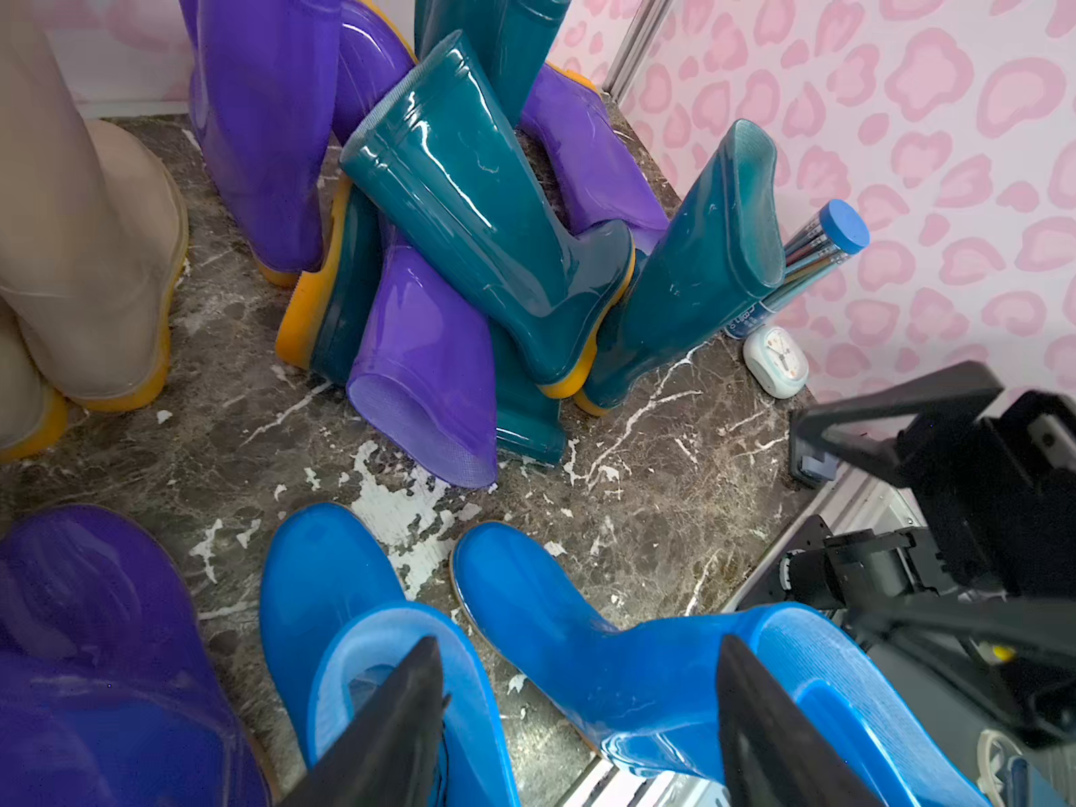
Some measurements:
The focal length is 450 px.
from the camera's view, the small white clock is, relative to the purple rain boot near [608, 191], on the right.
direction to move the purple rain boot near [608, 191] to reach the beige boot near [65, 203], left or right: left
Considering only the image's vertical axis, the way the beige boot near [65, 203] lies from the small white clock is up.
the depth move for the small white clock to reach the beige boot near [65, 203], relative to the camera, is closer
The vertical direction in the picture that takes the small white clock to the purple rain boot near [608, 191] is up.
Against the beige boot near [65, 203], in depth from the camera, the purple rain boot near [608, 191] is farther.
